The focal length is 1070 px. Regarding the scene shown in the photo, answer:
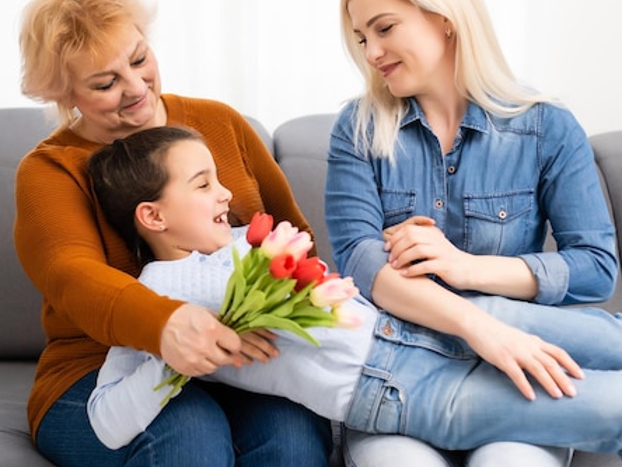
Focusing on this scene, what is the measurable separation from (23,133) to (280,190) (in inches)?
30.5

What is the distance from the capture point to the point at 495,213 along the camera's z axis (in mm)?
2015

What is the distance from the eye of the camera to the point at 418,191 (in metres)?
2.04

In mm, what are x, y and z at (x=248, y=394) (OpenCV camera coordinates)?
(-112, 290, 1925)

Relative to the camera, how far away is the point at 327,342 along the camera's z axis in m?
1.79

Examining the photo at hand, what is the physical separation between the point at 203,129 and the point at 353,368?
26.6 inches

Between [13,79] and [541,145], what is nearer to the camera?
[541,145]

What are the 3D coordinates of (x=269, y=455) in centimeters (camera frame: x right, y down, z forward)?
(-7, 37, 179)

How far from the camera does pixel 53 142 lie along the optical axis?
2.12m

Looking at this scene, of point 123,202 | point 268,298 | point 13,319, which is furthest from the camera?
point 13,319

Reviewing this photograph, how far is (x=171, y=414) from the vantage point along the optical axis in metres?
1.78

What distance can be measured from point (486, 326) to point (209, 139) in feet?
2.42

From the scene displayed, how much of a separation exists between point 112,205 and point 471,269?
26.4 inches

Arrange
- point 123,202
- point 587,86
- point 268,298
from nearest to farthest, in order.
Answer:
point 268,298 < point 123,202 < point 587,86

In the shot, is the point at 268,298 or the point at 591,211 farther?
the point at 591,211

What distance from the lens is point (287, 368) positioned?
70.9 inches

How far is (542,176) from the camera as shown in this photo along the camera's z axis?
2.03m

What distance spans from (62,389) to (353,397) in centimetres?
57

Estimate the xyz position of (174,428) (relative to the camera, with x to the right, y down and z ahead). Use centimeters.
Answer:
(-22, 32, 175)

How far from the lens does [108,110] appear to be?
2041 millimetres

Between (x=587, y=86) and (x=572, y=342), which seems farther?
(x=587, y=86)

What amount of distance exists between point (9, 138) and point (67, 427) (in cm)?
96

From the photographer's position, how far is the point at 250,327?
66.1 inches
